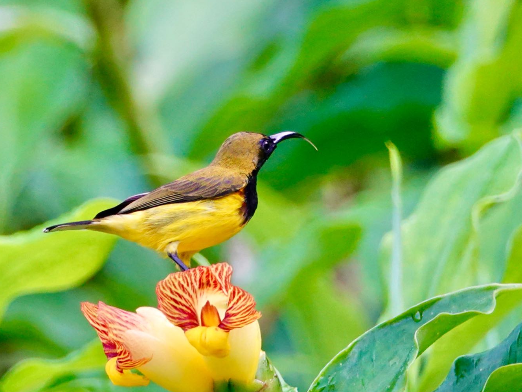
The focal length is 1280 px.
**How wide does the hand have to open to take the sunbird? [centimeters] Use a full sentence.**
To fit around the sunbird, the fingers should spread 2.9 centimetres.

**What is the depth value of the yellow and orange flower seen at (x=183, y=335)? [centimeters] Use a full sentence.**
The depth of the yellow and orange flower seen at (x=183, y=335) is 47.3 centimetres.

**What's the biggest dimension of the sunbird? [centimeters] Use a full sentence.**
Taking its longest dimension, the sunbird measures about 11.0 centimetres.

